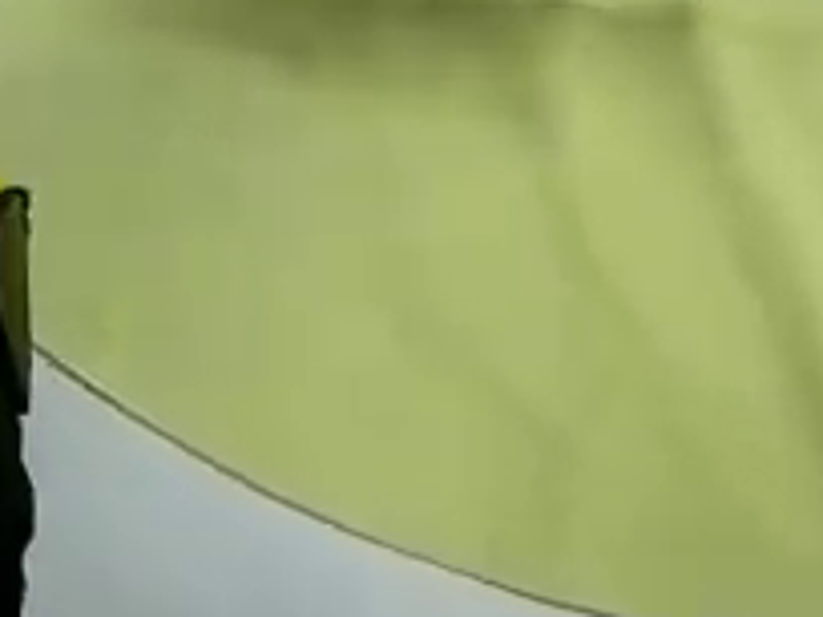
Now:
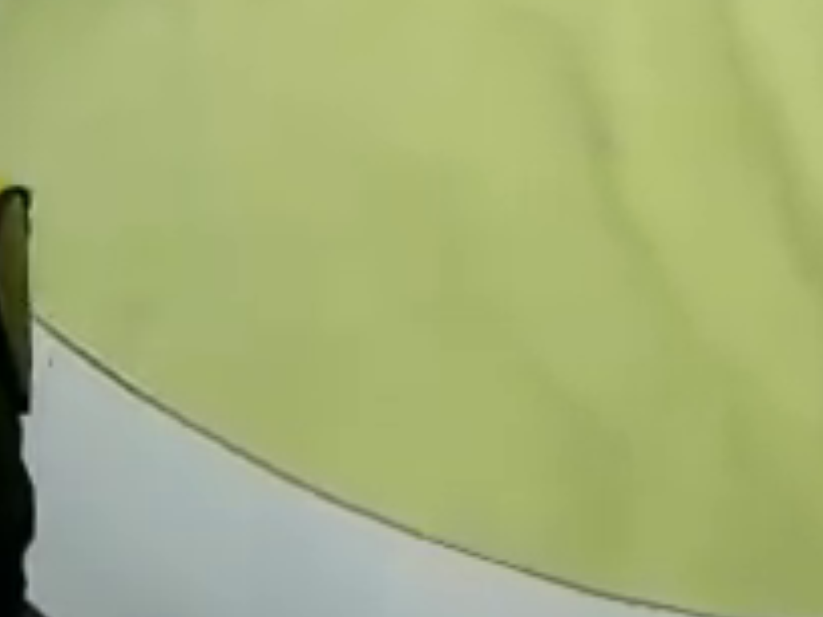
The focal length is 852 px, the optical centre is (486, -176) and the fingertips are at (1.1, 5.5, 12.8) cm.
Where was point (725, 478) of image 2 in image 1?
[673, 487]
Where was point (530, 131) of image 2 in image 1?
[487, 141]
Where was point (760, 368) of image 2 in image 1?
[711, 380]
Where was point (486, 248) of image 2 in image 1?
[443, 257]
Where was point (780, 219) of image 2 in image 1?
[732, 230]
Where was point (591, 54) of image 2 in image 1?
[548, 64]
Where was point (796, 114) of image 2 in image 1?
[749, 123]
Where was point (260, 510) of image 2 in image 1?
[227, 516]
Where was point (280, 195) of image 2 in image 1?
[246, 209]
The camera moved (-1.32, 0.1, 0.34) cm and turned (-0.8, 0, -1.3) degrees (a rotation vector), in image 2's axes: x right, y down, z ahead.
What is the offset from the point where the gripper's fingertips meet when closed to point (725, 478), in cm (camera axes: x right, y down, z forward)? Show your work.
In image 1: (673, 487)
Lens distortion: too large to triangulate
Depth by eye: about 13.0 cm
Right of the camera: about 4.8 cm
Down from the camera: about 13.3 cm
Offset = (right, down, depth) - fingertips = (4.8, 13.3, 13.0) - (1.1, 5.5, 12.8) = (3.7, 7.8, 0.2) cm
Would closing now pinch that exact spot? no
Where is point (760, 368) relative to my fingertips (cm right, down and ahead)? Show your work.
In image 1: (711, 380)
Lens distortion: too large to triangulate
Depth by eye: about 14.7 cm
Right of the camera: about 5.8 cm
Down from the camera: about 11.6 cm
Offset = (right, down, depth) - fingertips = (5.8, 11.6, 14.7) - (1.1, 5.5, 12.8) = (4.7, 6.1, 1.9) cm
Would closing now pinch that exact spot? no
